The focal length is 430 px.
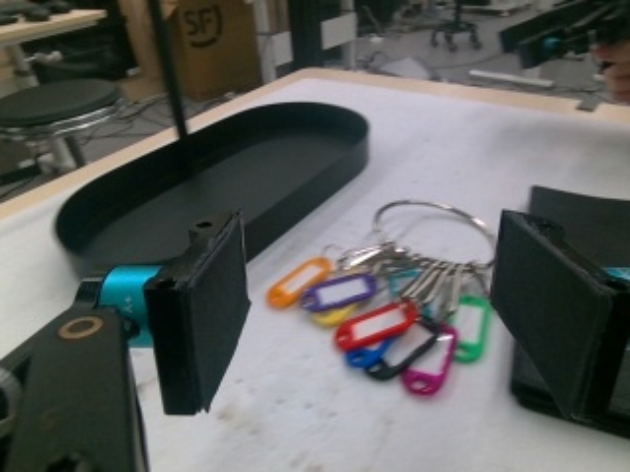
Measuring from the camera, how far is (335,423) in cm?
19.8

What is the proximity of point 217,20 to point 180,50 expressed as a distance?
267 mm

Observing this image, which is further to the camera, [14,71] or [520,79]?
[520,79]

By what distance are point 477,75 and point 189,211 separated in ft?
8.72

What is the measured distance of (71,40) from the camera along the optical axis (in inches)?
94.29

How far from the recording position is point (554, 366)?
0.08 m

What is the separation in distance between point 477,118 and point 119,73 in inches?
105.30

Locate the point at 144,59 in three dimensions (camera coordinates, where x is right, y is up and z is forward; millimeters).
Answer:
(-1033, 1072, 2630)

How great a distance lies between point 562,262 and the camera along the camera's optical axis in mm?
80

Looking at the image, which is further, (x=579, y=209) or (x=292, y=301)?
(x=579, y=209)

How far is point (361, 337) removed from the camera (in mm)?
229

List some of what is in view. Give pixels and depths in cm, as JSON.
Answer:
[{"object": "black oval tray", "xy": [211, 181], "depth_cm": 40.0}, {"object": "flat black rectangular case", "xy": [621, 231], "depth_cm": 27.5}]

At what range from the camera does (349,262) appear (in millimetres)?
281

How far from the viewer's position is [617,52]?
0.33m

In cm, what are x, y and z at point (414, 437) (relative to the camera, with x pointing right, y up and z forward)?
(4.5, -9.0, 18.9)

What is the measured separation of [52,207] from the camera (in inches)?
15.33

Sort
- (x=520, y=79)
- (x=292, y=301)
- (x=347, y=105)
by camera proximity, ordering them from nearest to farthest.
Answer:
(x=292, y=301), (x=347, y=105), (x=520, y=79)

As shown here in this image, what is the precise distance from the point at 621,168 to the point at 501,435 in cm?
30.2
